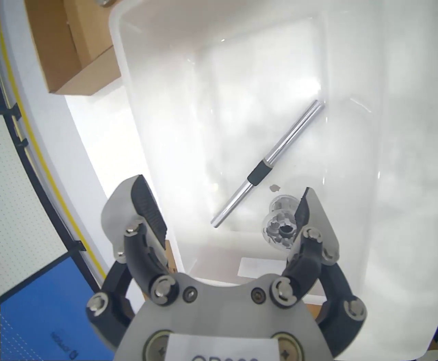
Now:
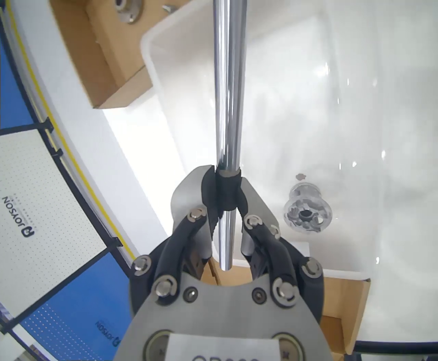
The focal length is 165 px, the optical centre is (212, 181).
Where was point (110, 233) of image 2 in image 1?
[72, 236]
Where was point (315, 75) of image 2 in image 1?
[299, 82]
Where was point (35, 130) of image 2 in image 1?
[1, 115]
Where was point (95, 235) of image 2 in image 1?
[55, 237]
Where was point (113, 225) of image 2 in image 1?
[76, 226]
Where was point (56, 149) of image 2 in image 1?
[22, 139]
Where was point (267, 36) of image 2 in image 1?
[252, 34]
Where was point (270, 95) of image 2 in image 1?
[251, 99]
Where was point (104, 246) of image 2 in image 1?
[65, 250]
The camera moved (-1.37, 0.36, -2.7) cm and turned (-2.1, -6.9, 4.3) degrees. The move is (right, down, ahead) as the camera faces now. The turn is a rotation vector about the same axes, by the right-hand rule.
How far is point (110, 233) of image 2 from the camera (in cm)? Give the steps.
Match in image 1: (72, 236)
Lens distortion: too large to triangulate
Estimated depth: about 144.8 cm
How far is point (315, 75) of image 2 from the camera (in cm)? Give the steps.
Match in image 1: (299, 82)
Lens distortion: too large to triangulate
Estimated depth: about 18.2 cm
